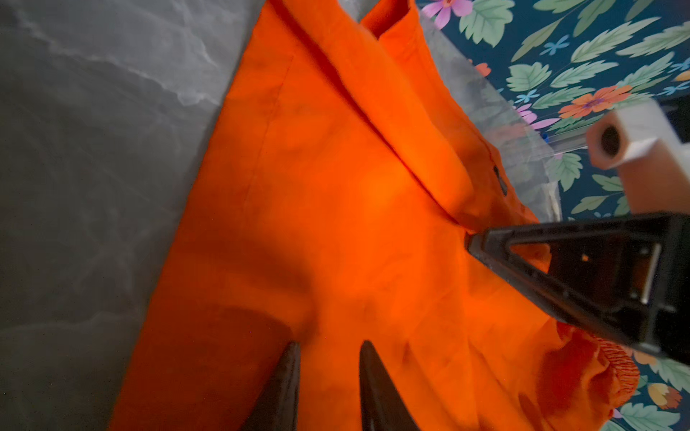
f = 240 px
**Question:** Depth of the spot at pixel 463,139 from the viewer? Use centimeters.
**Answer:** 21.4cm

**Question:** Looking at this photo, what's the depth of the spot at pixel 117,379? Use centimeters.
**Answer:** 7.5cm

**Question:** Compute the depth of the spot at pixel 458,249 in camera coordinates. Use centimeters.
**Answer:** 17.3cm

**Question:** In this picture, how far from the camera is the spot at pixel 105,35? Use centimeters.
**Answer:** 8.3cm

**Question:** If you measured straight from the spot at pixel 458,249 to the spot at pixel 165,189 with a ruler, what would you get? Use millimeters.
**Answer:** 177mm

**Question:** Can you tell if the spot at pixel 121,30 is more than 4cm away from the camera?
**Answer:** yes

